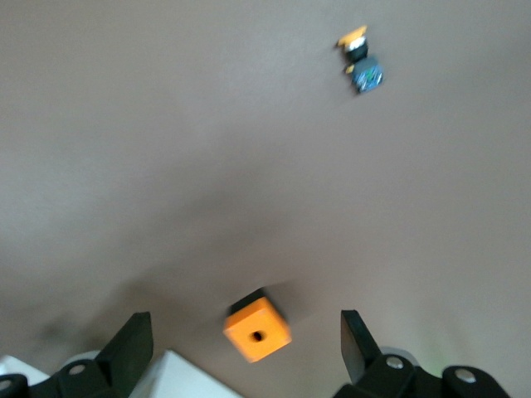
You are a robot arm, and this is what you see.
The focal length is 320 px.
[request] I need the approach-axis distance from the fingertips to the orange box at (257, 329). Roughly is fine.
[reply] roughly 320 millimeters
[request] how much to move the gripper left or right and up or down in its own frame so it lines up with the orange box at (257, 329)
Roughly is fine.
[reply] left by 2 millimeters; down by 181 millimeters
